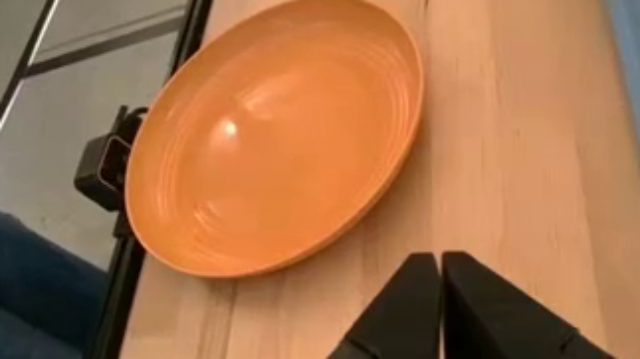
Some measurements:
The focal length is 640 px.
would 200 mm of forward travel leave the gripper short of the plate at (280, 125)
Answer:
Yes.
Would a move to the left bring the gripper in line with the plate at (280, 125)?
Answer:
Yes.
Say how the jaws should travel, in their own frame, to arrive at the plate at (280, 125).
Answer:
Left: 93 mm / down: 86 mm / forward: 395 mm.
